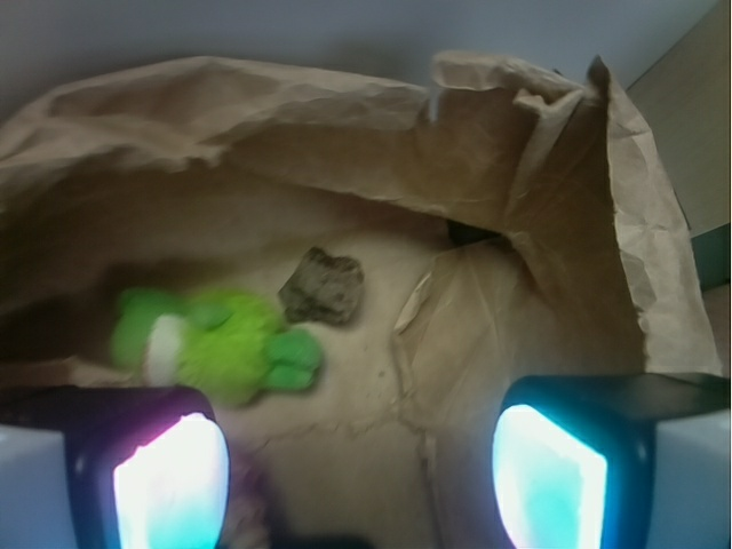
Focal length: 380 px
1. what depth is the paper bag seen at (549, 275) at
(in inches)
About 5.6 in.
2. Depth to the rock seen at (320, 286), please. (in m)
That's 0.145 m.
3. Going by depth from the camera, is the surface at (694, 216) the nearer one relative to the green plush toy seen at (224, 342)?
no
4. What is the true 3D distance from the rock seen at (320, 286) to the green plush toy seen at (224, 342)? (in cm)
I get 4.0 cm.
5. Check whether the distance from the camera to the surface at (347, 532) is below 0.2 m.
yes
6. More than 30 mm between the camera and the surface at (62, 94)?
yes
